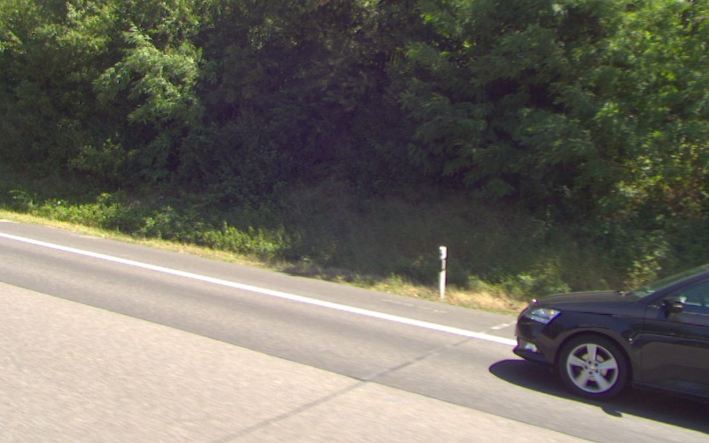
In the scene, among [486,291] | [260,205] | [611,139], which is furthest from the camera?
[260,205]

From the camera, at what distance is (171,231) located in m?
18.5

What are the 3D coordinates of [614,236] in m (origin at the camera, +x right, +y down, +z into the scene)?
(6.06, 0.32, 16.05)

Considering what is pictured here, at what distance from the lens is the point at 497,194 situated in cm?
1767

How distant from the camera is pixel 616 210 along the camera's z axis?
55.0 ft

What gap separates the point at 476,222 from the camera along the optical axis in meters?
17.7

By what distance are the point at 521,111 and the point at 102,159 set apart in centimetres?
1407

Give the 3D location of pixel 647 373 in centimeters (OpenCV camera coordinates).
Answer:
(265, 133, 631)

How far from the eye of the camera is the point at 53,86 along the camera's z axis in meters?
24.5

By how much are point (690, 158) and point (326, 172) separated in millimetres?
9620

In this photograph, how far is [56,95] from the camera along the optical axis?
81.2ft

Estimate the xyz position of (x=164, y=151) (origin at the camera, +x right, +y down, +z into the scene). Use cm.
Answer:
(-662, -233, 2216)

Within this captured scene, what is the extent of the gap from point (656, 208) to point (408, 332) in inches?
406

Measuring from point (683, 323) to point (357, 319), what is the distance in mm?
4339

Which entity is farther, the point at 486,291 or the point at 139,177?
the point at 139,177

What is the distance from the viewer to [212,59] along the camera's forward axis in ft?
76.1

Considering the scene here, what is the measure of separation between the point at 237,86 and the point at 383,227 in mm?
7403

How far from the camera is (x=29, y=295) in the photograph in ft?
25.2

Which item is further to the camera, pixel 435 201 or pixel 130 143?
pixel 130 143

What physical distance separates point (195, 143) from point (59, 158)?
257 inches

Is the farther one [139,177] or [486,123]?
[139,177]

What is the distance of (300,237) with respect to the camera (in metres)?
17.9

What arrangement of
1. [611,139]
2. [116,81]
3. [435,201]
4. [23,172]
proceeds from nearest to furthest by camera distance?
1. [611,139]
2. [435,201]
3. [116,81]
4. [23,172]
